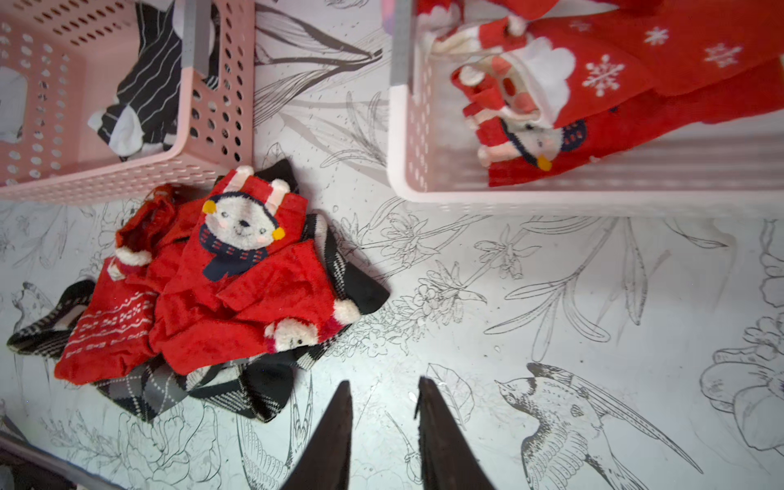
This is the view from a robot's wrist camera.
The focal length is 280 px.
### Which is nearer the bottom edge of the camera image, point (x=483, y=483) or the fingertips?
point (x=483, y=483)

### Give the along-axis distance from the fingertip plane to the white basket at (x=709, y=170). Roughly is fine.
12 cm

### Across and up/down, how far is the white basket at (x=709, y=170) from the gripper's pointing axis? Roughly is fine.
right 21 cm / up 4 cm

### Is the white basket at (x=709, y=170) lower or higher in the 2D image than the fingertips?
higher

